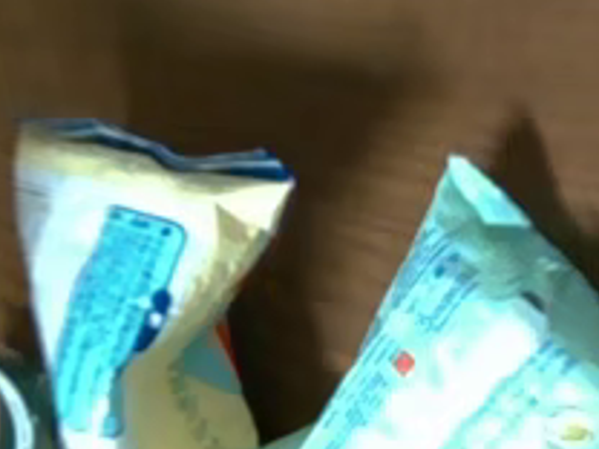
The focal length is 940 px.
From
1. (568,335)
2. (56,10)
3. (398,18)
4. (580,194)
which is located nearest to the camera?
(568,335)

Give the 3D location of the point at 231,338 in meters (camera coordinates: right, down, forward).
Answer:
(-0.022, 0.038, 0.315)

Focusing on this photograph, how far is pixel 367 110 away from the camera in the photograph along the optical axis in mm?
286

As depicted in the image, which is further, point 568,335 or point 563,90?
point 563,90

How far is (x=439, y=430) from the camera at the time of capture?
226mm

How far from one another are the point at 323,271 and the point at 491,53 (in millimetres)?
84

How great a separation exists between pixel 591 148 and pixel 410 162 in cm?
5.6

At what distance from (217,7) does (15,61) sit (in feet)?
0.40

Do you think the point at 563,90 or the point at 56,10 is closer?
the point at 563,90

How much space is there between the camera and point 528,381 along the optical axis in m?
0.21

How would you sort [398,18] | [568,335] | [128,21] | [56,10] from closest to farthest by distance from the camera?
[568,335]
[398,18]
[128,21]
[56,10]

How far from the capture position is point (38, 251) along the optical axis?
0.28 meters

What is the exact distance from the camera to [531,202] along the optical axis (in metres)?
0.25

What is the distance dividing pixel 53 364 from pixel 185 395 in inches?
1.87

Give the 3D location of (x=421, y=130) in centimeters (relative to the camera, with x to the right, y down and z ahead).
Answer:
(3.6, -2.7, 27.2)

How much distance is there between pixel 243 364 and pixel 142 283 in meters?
0.08

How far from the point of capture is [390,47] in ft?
0.92

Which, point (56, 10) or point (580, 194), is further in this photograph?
point (56, 10)

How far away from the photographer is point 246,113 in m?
0.32

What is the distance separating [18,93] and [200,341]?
174 millimetres

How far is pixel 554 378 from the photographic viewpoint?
210mm

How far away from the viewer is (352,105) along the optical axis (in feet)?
0.95

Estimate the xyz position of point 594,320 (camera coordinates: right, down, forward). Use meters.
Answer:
(0.071, 0.023, 0.219)
